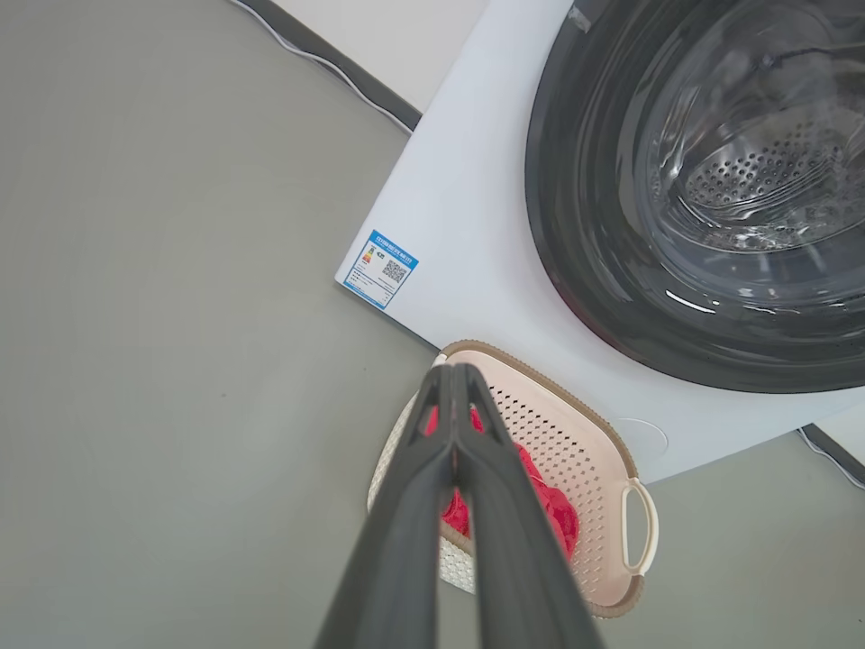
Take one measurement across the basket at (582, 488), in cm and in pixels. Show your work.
Actual span: about 29.9 cm
Opposite edges: (492, 347), (643, 584)
Apparent span = sqrt((643 - 492)^2 + (584 - 347)^2) = 281 px
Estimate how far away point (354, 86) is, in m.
0.96
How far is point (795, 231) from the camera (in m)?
0.46
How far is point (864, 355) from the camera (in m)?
0.45
